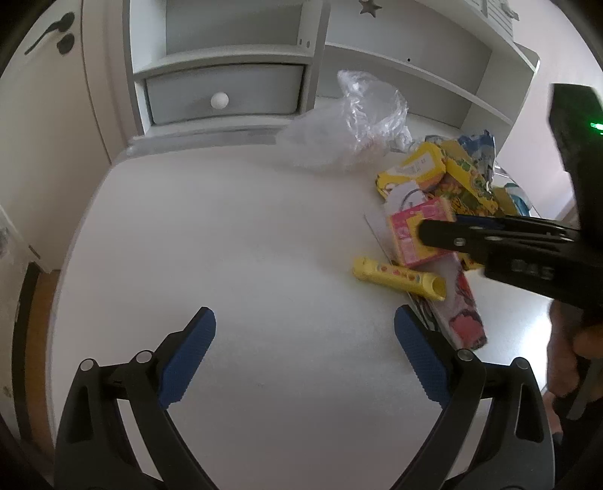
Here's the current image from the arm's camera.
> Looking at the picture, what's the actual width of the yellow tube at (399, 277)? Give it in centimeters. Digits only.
1.9
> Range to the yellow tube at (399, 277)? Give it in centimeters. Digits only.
16.0
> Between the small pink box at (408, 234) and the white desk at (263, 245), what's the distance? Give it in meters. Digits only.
0.113
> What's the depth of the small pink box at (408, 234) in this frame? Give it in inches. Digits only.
6.5
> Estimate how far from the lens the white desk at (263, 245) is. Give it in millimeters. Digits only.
178
